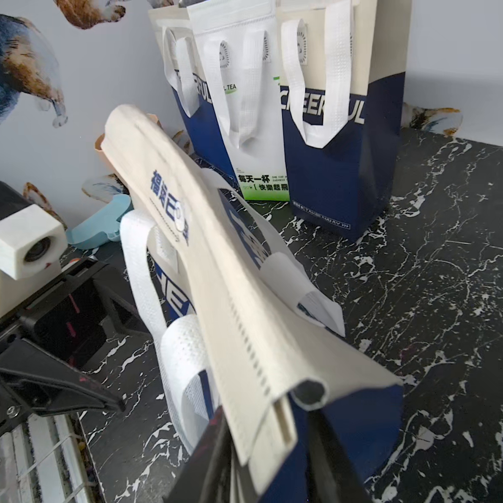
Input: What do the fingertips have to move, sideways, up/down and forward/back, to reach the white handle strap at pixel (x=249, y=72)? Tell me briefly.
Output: Should be 3.0cm left, 12.3cm up and 35.5cm forward.
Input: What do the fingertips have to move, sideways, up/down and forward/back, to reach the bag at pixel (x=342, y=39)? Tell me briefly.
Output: Should be 6.3cm right, 13.8cm up and 25.0cm forward.
